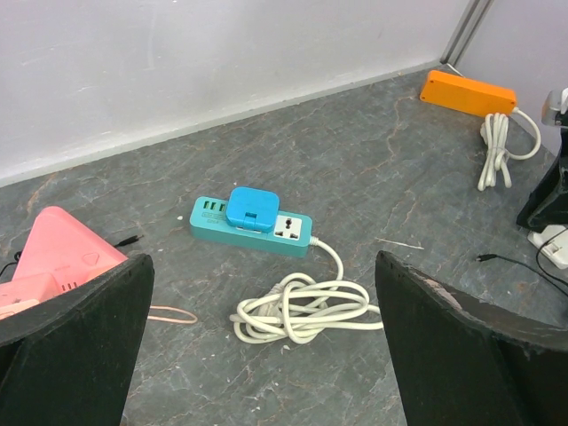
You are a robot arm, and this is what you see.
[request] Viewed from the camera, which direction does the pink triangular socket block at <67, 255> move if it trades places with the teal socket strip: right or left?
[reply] right
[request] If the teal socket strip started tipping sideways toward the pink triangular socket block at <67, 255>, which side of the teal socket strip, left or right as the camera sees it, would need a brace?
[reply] left
